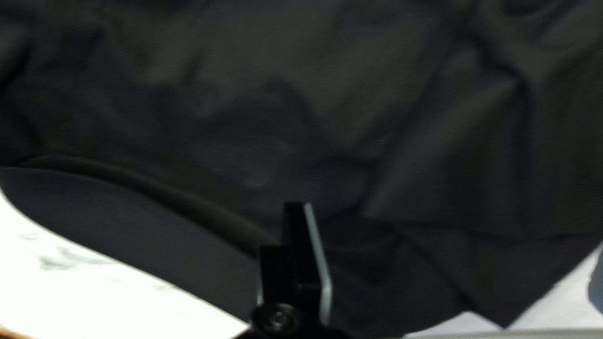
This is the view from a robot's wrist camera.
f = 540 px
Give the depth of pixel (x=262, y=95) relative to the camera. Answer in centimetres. 19.6 cm
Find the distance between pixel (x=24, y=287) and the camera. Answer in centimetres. 26.6 cm
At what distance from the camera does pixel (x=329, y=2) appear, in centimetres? 18.7 cm
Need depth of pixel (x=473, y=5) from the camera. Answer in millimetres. 184 mm
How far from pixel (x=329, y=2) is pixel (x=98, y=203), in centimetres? 11.6 cm
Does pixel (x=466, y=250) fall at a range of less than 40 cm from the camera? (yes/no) yes
